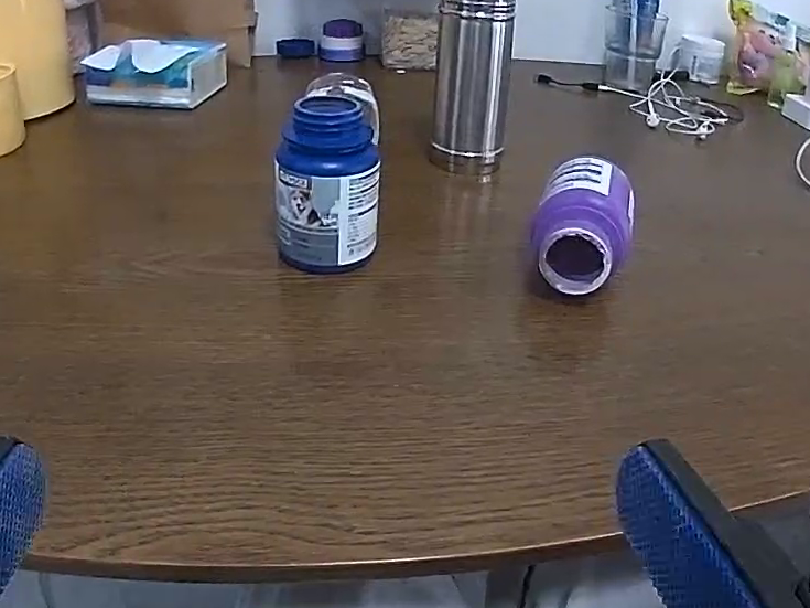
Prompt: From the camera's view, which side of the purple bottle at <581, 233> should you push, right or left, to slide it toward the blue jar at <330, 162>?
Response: right

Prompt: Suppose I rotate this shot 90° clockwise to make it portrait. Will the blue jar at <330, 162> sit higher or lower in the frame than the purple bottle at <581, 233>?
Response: higher

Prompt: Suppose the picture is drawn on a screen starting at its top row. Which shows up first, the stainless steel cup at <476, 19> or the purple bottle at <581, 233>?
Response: the stainless steel cup

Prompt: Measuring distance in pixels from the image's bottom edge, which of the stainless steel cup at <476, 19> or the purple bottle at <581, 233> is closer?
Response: the purple bottle

